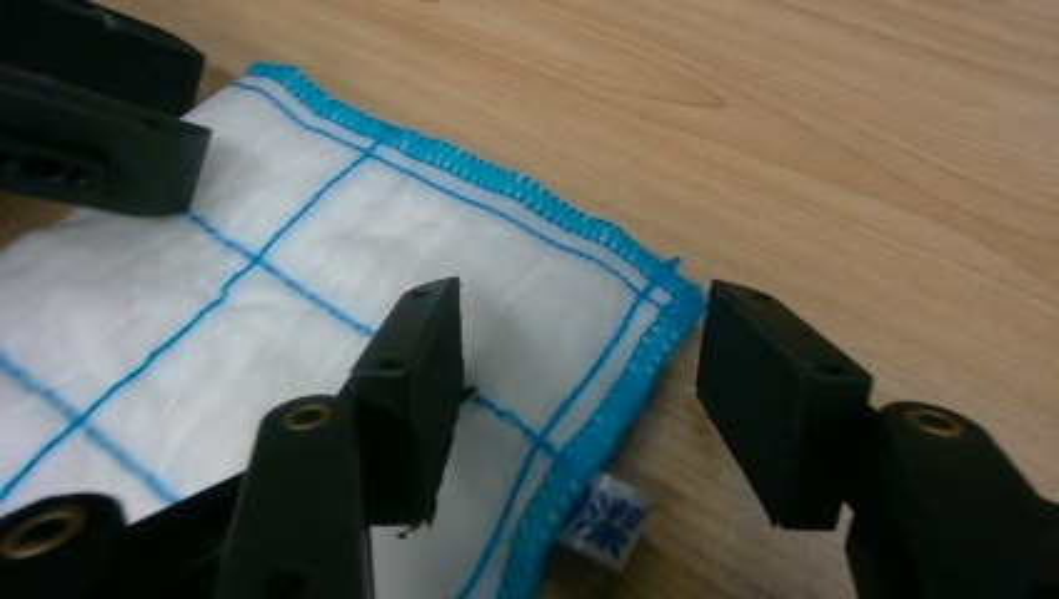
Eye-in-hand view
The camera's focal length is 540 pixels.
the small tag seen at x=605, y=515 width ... 1.2 centimetres
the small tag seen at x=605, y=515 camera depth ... 10.1 centimetres
